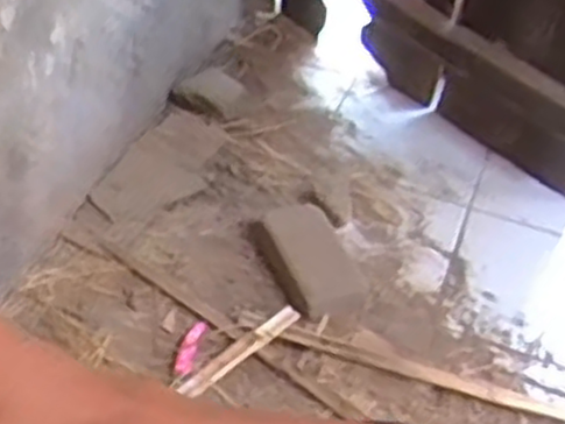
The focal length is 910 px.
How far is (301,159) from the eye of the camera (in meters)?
1.619

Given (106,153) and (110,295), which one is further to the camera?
(106,153)

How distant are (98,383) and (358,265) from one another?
3.397 ft

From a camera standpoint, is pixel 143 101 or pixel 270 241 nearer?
pixel 270 241

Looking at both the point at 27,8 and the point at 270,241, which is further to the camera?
the point at 270,241

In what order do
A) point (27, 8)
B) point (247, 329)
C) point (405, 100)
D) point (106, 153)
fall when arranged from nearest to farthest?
point (27, 8), point (247, 329), point (106, 153), point (405, 100)

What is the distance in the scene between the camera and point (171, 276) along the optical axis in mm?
1374

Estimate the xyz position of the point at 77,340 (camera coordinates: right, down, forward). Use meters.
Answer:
(-0.287, 0.180, 1.248)

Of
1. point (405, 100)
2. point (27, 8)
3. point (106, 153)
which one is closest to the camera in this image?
point (27, 8)

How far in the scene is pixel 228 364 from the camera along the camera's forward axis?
1.206 m

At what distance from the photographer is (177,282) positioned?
4.483 ft

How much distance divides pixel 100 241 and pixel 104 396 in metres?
1.042

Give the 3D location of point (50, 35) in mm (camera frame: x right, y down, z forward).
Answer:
(-316, -240, 1230)

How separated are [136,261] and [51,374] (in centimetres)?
101.6

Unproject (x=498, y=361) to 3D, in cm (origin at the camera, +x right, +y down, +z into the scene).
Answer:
(31.1, 21.6, 131.3)

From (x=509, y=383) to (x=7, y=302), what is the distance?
72.7 centimetres

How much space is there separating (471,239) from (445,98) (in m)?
0.381

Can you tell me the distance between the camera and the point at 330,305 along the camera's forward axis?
4.358 ft

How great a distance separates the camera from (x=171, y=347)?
1.256 m

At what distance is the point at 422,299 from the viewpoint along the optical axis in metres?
1.382

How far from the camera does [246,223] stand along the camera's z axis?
1.453 meters

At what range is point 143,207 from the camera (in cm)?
147.9

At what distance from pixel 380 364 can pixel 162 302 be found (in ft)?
1.076
